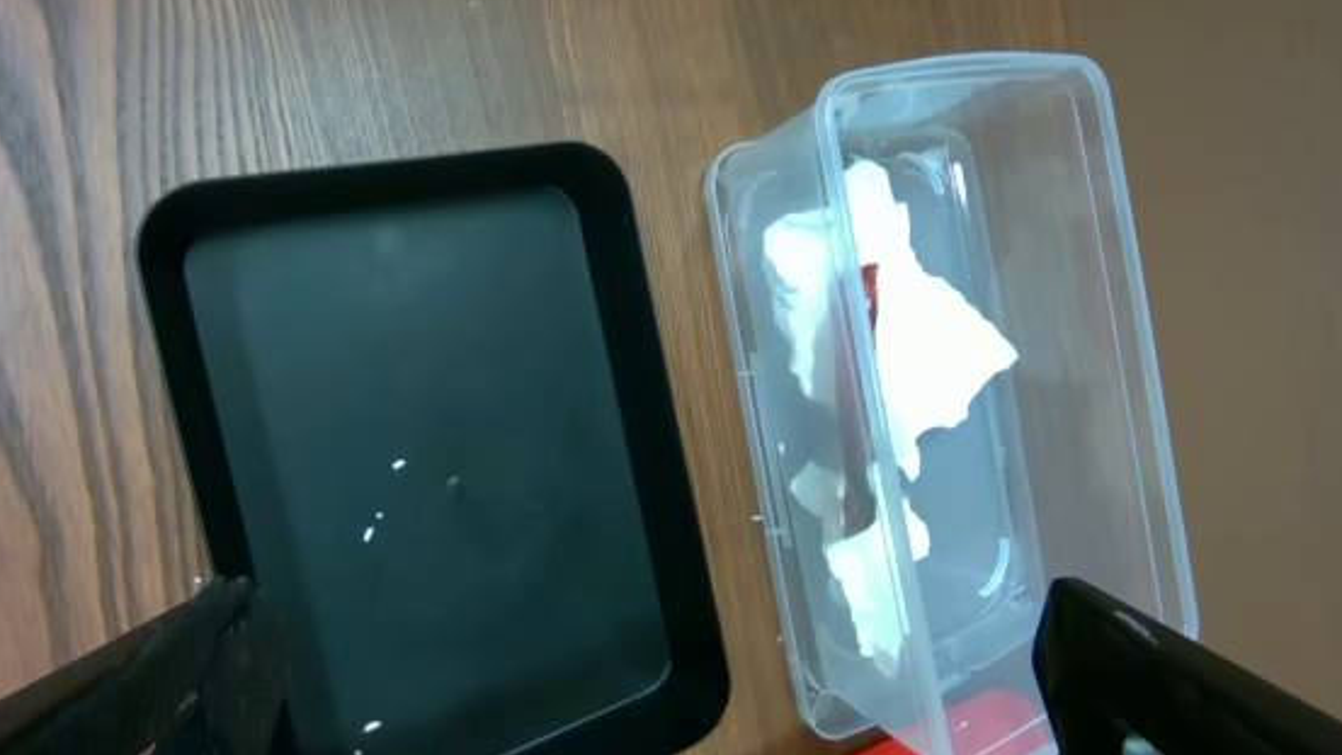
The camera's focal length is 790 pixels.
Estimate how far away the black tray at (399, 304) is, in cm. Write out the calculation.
Real size ≈ 19.7 cm
Edge pixels: (205, 521), (673, 424)
Size in the image = √((673 - 205)² + (521 - 424)²) = 478 px
Distance from the camera = focal length · real size / size in the image = 790 · 19.7 / 478 = 32.6 cm
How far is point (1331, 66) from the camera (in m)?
0.418
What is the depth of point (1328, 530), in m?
0.461
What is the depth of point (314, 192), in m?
0.317
